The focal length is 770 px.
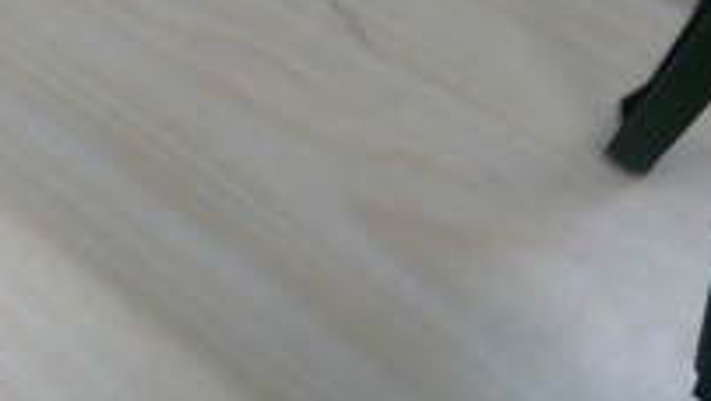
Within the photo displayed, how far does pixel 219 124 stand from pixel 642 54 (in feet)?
0.435

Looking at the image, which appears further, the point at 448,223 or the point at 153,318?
the point at 448,223

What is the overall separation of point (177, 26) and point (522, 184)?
0.377ft

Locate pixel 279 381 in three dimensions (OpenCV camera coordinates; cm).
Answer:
(-1.9, 4.4, 18.6)

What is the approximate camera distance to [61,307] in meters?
0.188

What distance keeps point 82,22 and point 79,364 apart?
110 millimetres

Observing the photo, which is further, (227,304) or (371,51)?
(371,51)

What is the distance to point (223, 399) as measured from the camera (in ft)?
0.599

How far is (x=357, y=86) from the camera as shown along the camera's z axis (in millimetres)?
231

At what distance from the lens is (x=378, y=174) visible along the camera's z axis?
0.712 feet

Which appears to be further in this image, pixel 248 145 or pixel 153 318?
pixel 248 145

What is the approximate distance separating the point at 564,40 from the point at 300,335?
128 mm

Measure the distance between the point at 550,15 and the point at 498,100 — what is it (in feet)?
0.131

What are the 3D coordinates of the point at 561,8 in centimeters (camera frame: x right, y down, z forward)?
(6.5, -6.2, 25.4)

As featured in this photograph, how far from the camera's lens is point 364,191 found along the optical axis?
0.214 m

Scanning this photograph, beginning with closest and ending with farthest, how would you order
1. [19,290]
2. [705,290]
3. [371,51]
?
[19,290]
[705,290]
[371,51]

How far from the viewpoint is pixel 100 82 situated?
0.730 feet

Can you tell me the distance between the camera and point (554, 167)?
0.736 feet

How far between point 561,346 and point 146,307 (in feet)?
0.344

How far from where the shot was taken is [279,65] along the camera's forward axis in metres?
0.232

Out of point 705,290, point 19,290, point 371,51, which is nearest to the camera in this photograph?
point 19,290

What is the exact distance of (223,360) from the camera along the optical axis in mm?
187

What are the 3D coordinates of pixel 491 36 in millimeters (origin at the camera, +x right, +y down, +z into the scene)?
(42, -51, 245)
